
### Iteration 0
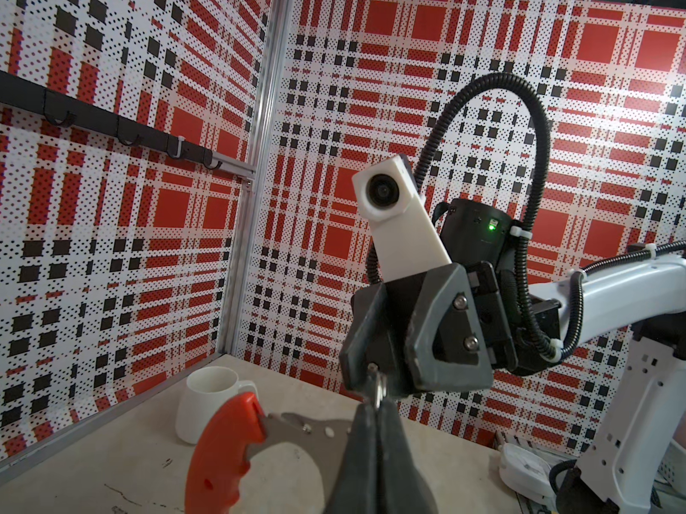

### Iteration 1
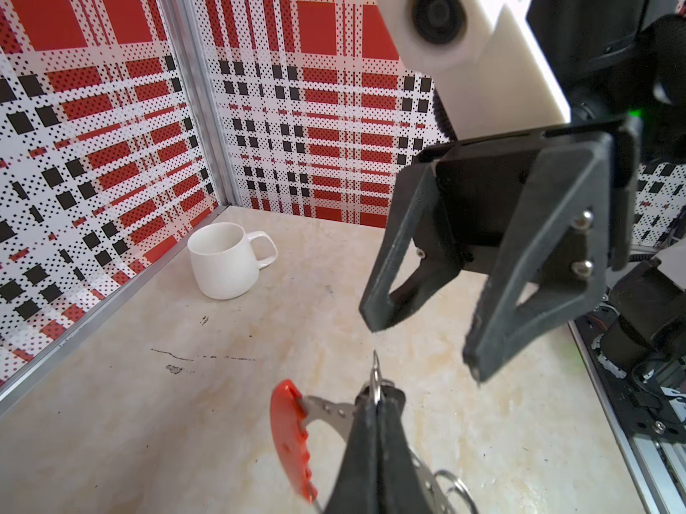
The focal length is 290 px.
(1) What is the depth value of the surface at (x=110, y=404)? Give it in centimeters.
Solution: 37.8 centimetres
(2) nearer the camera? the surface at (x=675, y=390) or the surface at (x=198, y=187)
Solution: the surface at (x=675, y=390)
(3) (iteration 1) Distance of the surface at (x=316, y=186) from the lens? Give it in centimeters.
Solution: 69.7 centimetres
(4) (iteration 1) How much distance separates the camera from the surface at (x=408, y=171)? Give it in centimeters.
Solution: 14.9 centimetres
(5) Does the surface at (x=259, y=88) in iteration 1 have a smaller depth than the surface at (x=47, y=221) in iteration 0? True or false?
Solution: false
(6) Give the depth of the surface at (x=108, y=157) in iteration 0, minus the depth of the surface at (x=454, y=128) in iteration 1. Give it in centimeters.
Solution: 34.2 centimetres
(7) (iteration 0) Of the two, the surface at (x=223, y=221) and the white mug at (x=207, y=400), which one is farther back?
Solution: the surface at (x=223, y=221)
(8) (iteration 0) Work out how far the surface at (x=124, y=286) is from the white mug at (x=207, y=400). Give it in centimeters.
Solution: 25.4 centimetres
